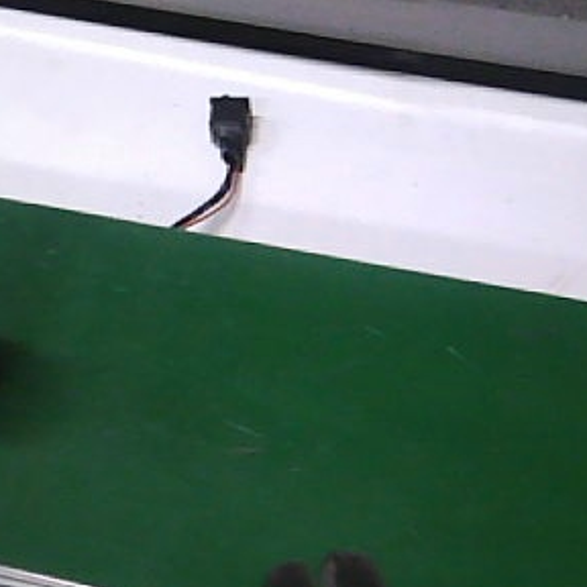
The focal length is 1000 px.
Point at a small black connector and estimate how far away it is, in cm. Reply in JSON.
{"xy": [231, 113], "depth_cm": 50.4}
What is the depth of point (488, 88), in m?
0.53
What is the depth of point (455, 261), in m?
0.47
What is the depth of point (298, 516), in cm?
34.0
